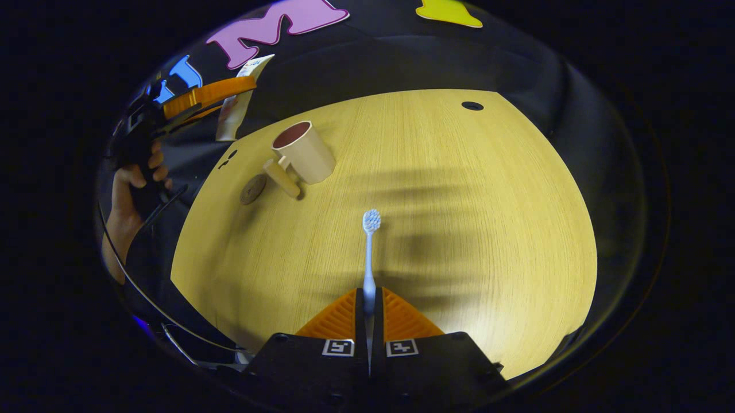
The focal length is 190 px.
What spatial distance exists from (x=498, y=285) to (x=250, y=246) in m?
0.399

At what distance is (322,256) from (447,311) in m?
0.180

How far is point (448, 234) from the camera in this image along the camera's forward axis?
21.0 centimetres

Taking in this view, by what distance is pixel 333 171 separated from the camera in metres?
0.320

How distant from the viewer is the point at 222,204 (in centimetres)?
40.4

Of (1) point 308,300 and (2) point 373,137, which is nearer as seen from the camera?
(1) point 308,300

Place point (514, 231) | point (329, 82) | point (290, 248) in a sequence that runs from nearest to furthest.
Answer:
1. point (514, 231)
2. point (290, 248)
3. point (329, 82)

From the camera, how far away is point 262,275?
254 mm

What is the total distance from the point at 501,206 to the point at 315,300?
0.289 m

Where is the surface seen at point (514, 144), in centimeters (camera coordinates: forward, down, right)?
(24.0, -14.1, 27.4)

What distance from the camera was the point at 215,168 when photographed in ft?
1.946

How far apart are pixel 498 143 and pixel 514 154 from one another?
3.8cm

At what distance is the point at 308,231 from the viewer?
0.887 feet

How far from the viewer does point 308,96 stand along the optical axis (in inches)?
17.68

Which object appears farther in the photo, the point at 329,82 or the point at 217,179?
the point at 217,179

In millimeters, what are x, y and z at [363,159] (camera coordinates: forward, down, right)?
(315, -105, -7)

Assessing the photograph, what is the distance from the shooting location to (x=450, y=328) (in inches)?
5.98

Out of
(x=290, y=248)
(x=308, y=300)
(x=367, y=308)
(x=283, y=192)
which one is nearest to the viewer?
(x=367, y=308)

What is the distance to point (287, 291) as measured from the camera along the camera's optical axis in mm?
228

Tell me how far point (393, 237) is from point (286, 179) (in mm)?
185

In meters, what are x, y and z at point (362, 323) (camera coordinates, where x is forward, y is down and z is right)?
(0.082, 0.068, -0.003)

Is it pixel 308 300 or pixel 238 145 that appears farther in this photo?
pixel 238 145

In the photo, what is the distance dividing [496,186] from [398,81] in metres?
0.417
